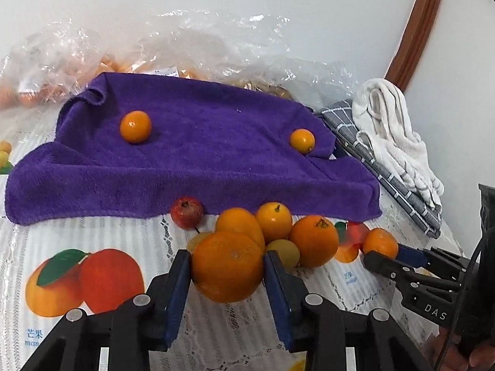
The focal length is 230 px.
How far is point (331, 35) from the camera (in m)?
0.400
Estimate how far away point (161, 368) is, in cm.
9.8
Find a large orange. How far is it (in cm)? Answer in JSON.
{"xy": [226, 267], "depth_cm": 10.4}
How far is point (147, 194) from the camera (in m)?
0.153
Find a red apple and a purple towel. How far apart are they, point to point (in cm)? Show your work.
Red apple: pixel (186, 213), depth ~ 15.7 cm
Purple towel: pixel (192, 159), depth ~ 22.1 cm
Difference in the image plane ~ 4.9 cm
Depth difference = 22.1 - 15.7 = 6.4 cm
Total distance = sqrt(difference in the image plane**2 + depth difference**2) = sqrt(4.9**2 + 6.4**2) = 8.1 cm
